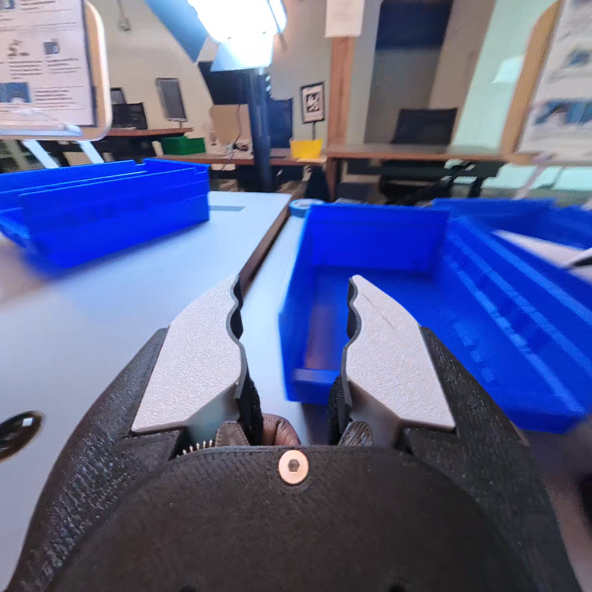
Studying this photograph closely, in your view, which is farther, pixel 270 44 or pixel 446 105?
pixel 446 105

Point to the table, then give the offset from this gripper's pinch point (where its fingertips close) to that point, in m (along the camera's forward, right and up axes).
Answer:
(128, 304), offset (0.142, -0.192, -0.019)

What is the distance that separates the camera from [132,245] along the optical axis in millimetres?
421

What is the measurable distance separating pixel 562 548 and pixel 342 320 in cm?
27.4

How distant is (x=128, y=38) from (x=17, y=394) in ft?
18.93

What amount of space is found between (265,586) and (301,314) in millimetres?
222

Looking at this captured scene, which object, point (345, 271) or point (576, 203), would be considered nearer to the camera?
point (345, 271)

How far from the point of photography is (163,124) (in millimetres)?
3818

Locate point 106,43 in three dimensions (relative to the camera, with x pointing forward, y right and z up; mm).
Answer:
(3785, -2892, 3855)

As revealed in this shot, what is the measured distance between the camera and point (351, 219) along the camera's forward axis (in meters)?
0.40

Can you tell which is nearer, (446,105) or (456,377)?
(456,377)

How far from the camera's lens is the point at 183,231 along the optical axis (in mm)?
478

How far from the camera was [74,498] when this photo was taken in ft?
0.16

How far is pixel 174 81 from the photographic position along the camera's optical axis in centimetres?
223.4

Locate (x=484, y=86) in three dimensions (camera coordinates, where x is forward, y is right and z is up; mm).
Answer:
(3467, 2636, 2929)

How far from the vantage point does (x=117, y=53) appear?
3.83 m

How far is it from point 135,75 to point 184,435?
583.3 centimetres

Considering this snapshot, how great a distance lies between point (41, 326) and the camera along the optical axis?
256mm
